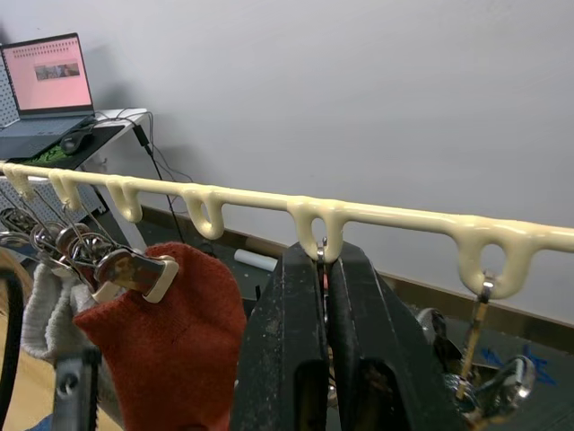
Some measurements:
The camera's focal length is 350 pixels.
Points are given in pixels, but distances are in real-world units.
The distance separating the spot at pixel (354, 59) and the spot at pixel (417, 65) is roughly 132 mm.
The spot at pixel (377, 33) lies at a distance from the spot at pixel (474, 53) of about 191 mm.
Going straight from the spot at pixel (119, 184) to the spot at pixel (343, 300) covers 78 mm.
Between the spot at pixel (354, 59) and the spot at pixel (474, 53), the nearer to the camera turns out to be the spot at pixel (474, 53).
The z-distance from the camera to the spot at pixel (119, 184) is 108 mm.
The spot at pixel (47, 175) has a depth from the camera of 120 mm.
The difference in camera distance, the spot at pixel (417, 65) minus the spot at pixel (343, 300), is 642 mm.
